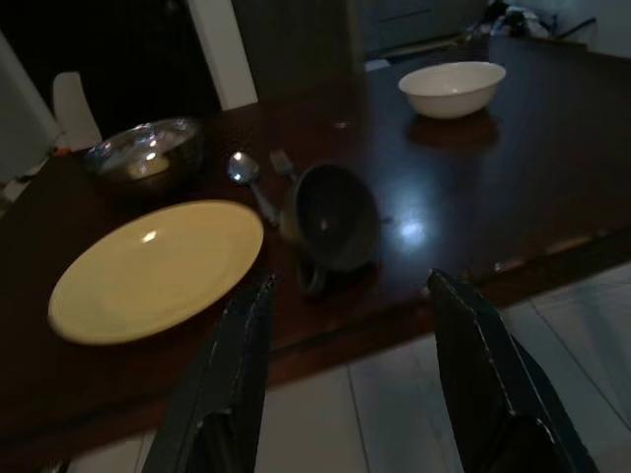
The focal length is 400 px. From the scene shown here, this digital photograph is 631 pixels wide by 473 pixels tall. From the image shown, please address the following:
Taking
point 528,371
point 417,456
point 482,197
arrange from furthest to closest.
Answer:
point 417,456, point 482,197, point 528,371

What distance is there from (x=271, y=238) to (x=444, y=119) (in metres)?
0.323

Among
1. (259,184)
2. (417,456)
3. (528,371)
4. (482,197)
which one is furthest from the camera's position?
(417,456)

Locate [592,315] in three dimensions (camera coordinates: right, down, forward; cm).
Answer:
(68.6, 20.0, 100.3)

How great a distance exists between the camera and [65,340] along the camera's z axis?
1.119 ft

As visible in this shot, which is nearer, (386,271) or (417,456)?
(386,271)

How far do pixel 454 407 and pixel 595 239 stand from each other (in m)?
0.294

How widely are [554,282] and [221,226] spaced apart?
31.2 centimetres

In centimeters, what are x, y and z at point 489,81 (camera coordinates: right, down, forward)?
(25.1, -22.8, 58.7)

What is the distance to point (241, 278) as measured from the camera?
0.327 m

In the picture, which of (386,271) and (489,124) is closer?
(386,271)

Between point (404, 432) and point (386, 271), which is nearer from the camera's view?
point (386, 271)

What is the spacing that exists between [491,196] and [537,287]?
0.324 ft

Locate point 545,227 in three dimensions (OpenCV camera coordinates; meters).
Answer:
(0.187, -0.008, 0.330)

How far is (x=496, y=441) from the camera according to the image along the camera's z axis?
7.0cm

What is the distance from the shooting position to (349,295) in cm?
31.0

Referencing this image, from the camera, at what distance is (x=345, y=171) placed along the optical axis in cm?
34.4

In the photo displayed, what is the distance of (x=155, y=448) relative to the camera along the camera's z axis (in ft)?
0.209

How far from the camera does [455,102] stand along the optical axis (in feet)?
1.801

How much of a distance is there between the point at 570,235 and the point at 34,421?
1.382 feet

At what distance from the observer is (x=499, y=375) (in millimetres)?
71

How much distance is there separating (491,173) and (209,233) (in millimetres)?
300

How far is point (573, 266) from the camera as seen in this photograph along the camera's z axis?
12.66 inches
